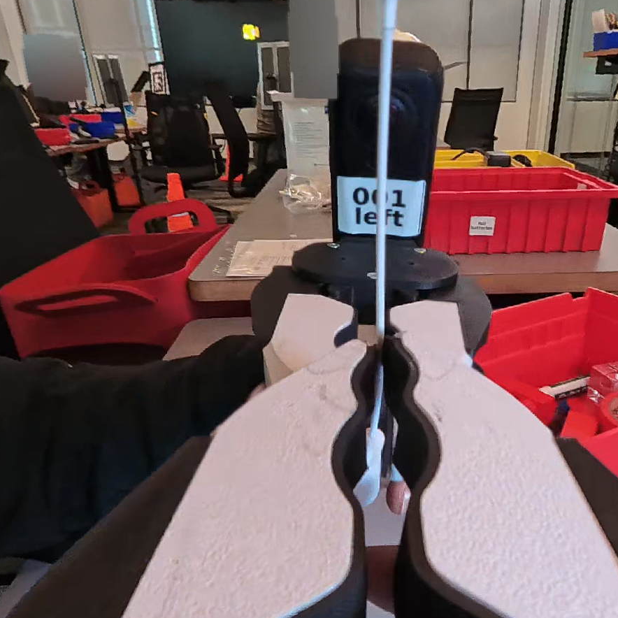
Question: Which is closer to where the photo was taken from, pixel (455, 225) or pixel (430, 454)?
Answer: pixel (430, 454)

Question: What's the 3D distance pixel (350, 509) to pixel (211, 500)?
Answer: 2.1 cm

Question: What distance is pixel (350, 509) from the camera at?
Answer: 7.7 cm

